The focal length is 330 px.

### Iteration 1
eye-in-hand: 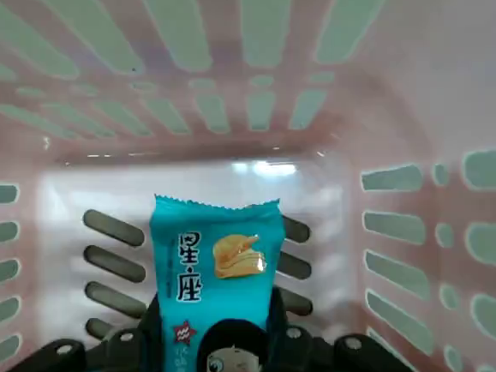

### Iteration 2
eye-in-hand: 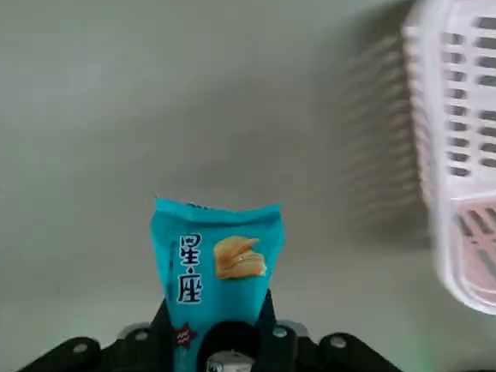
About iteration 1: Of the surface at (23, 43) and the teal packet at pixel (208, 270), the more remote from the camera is the teal packet at pixel (208, 270).
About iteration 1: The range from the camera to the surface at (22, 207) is 15 cm.
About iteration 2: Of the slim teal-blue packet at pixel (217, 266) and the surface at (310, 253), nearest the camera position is the slim teal-blue packet at pixel (217, 266).
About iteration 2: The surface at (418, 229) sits 42 cm from the camera.
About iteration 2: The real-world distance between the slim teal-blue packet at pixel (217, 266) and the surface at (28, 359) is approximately 83 cm.
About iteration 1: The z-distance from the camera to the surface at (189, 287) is 13 cm.
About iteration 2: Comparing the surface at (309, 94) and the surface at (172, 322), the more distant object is the surface at (309, 94).
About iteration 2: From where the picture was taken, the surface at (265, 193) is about 44 cm away.
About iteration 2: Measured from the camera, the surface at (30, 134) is 46 cm away.
